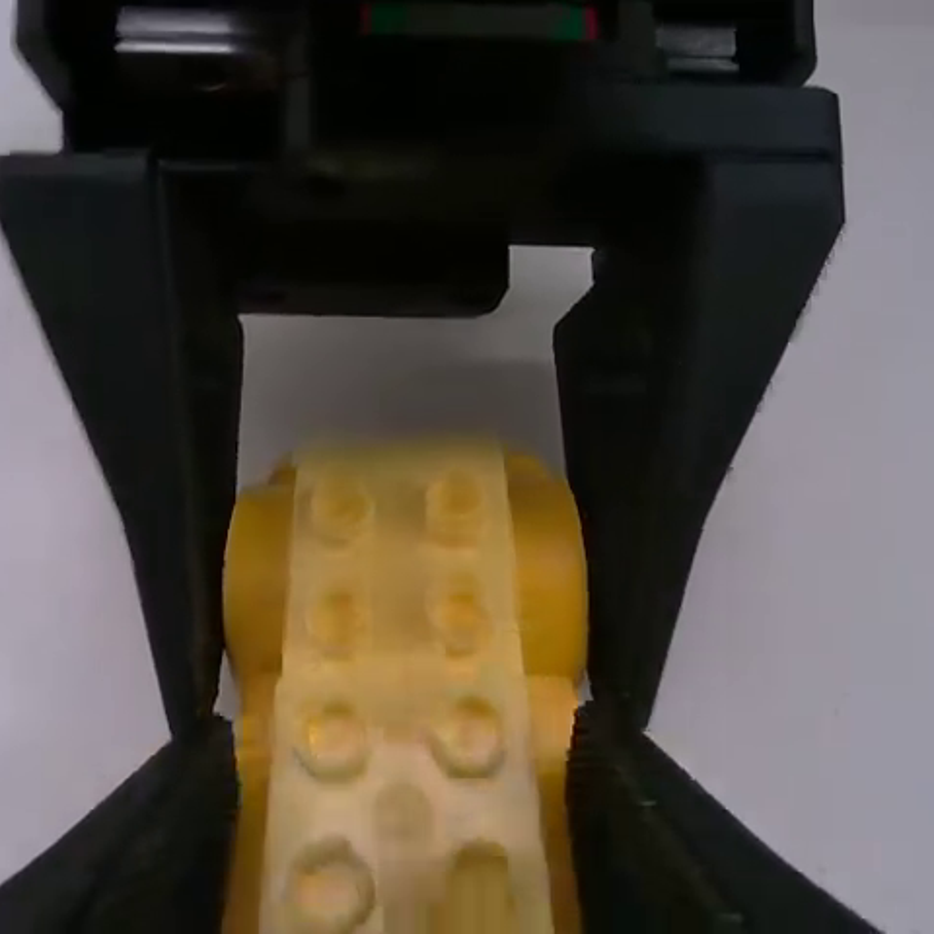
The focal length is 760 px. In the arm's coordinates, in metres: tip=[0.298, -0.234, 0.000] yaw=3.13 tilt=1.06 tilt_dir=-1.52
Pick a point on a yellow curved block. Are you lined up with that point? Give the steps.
Yellow curved block: pixel (407, 582)
Spot straight below the gripper: (403, 749)
Gap right in the image: about 0.001 m
Gap up in the image: about 0.020 m
Image right, in the arm's axes = (cos(yaw), sin(yaw)) = (cos(3.13), sin(3.13)) = (-1.000, 0.012)
Image up, in the arm's axes = (-sin(yaw), cos(yaw)) = (-0.012, -1.000)
Move = gap right * image right + gap up * image up = 0.001 * (-1.000, 0.012) + 0.020 * (-0.012, -1.000) = (-0.001, -0.020) m
Target = tip + move = (0.298, -0.234) + (-0.001, -0.020) = (0.297, -0.254) m
Length of the move = sqrt((-0.001)^2 + (-0.020)^2) = 0.02002 m
Lined up (within 0.02 m)? 0.02002 >= 0.02, so no
